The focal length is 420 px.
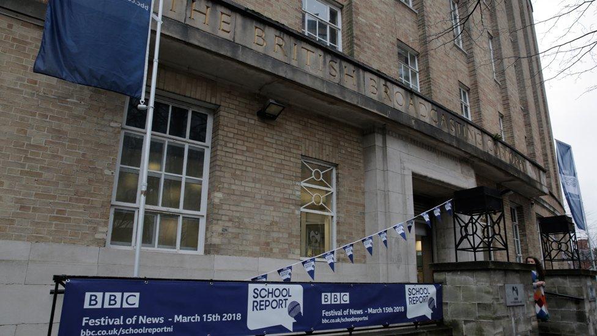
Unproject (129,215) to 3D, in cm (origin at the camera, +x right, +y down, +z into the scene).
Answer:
(-269, 76, 663)

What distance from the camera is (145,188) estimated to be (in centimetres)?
572

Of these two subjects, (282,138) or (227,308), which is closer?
(227,308)

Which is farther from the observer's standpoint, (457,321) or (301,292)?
(457,321)

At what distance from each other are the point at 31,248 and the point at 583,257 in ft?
149

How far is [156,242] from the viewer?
6.82 m

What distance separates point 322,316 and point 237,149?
3.43 metres

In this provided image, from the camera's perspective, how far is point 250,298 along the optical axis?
16.8 feet

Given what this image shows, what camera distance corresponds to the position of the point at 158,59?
710 cm

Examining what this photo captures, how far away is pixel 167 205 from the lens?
708 cm

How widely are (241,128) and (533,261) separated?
7.89 meters

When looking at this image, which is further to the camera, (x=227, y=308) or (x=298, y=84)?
(x=298, y=84)

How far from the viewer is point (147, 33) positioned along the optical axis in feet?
20.2

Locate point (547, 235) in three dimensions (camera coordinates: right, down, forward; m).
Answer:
(9.11, 2.48, 15.21)

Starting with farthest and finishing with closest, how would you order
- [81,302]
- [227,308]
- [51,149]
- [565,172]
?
[565,172] → [51,149] → [227,308] → [81,302]

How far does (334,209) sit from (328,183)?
602mm

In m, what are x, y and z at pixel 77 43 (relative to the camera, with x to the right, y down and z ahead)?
(-2.97, -1.68, 5.59)

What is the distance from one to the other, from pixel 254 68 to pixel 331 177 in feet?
10.7

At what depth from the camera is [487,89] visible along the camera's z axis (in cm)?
1666

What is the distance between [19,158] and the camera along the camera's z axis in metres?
5.59

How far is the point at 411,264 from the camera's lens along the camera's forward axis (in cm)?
984

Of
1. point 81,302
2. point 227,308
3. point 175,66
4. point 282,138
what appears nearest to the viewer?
point 81,302

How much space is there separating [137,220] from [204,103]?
2.44 metres
